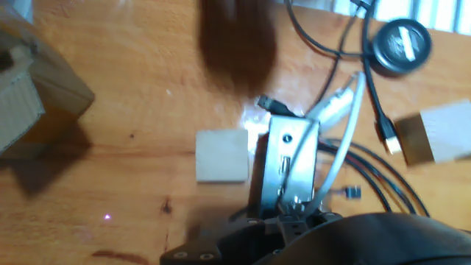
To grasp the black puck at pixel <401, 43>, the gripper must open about 5.3cm.
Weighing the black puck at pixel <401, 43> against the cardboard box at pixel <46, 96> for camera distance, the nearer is the cardboard box.
